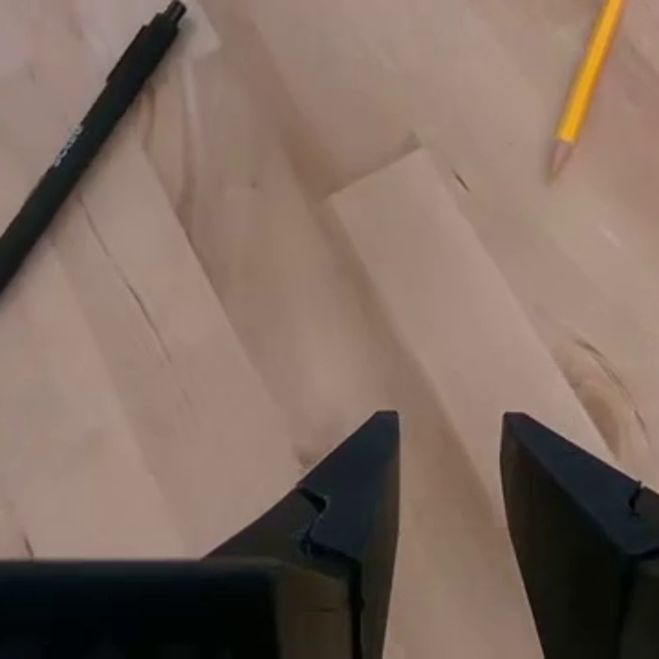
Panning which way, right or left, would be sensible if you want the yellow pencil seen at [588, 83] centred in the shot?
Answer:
Right
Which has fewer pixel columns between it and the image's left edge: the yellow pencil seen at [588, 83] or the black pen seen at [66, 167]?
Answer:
The black pen
